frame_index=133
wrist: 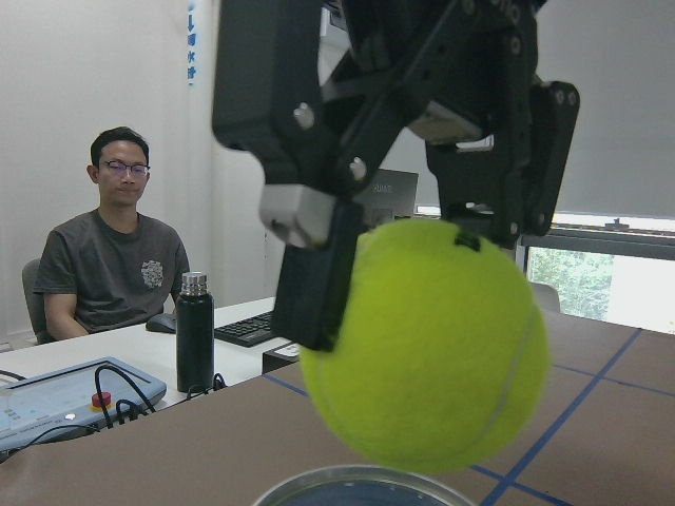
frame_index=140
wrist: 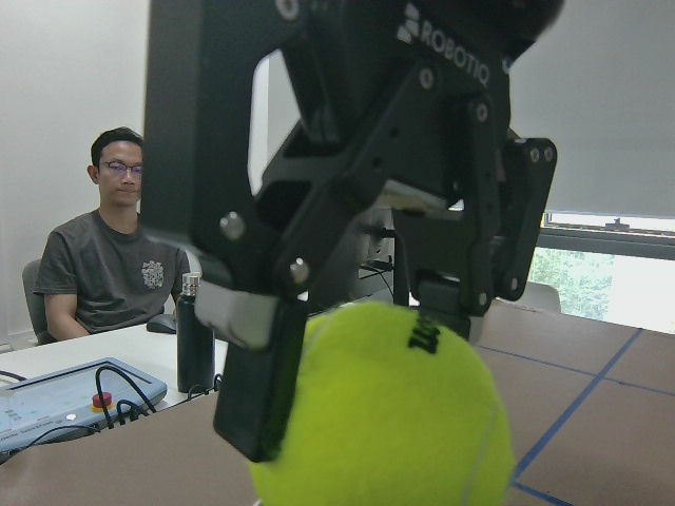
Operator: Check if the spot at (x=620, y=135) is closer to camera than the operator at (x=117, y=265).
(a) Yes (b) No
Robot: (b)
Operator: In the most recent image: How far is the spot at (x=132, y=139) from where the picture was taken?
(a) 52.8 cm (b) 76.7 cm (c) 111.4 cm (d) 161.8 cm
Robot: (d)
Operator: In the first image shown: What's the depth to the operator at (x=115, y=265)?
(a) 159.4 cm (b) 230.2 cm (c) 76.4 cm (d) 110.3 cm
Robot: (a)
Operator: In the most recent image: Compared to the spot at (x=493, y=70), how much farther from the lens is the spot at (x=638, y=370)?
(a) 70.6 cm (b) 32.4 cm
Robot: (a)
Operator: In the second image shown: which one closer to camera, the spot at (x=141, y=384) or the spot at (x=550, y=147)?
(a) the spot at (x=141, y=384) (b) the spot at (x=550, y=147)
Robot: (b)
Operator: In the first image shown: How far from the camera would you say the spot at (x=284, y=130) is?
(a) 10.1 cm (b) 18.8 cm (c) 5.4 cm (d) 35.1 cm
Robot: (a)
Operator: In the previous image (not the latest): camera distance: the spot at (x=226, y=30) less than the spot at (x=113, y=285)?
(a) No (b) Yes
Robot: (b)
